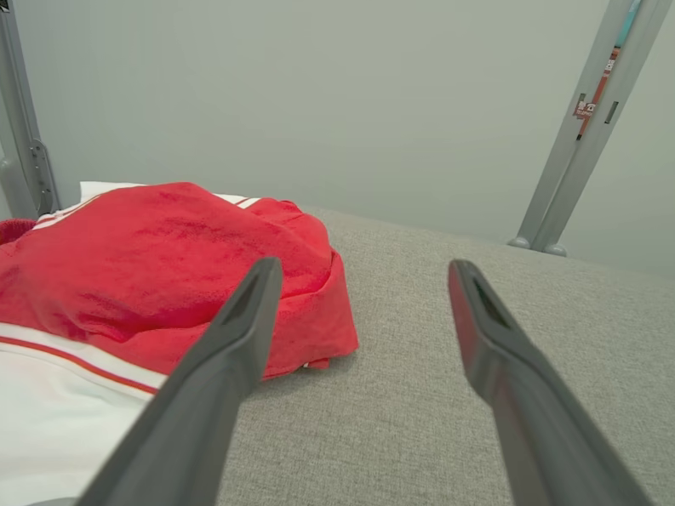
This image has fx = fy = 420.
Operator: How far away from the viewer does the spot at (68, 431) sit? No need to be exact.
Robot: 22 centimetres
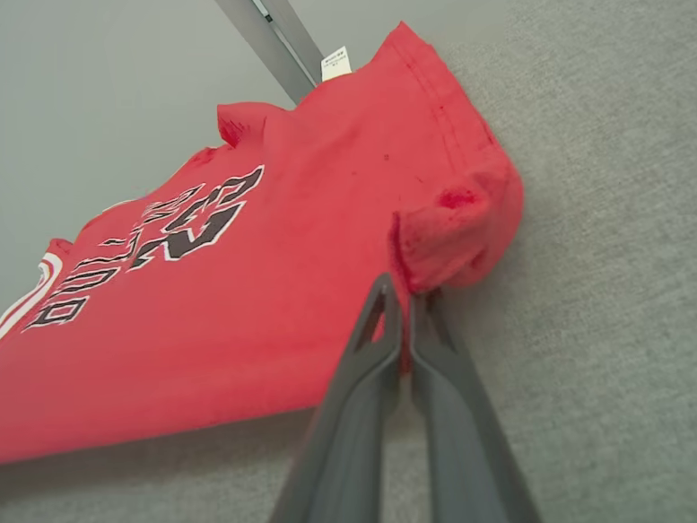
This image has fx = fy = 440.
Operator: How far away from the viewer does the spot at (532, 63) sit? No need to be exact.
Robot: 21 centimetres
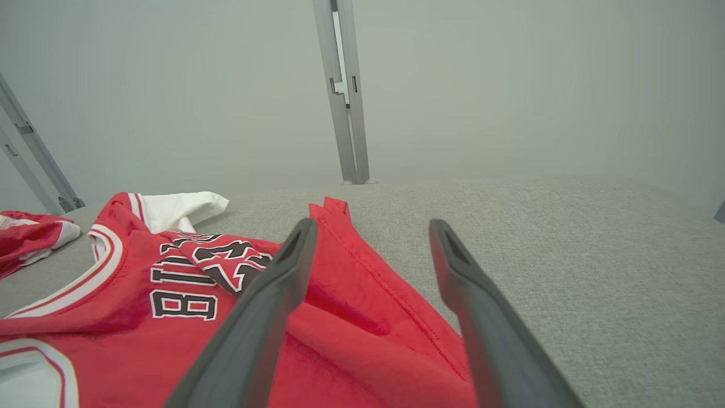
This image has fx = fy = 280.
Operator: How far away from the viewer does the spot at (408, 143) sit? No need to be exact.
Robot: 70 centimetres
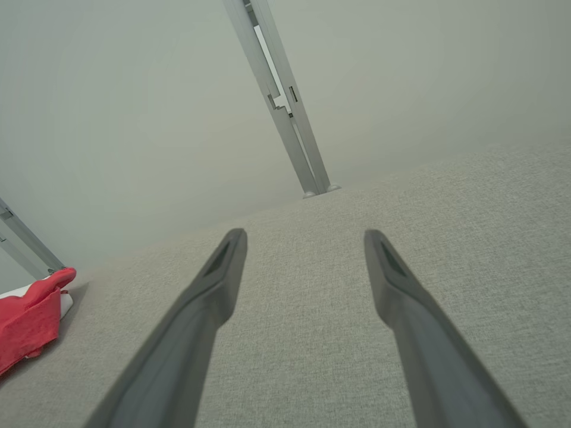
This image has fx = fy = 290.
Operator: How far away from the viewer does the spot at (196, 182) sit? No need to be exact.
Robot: 82 centimetres
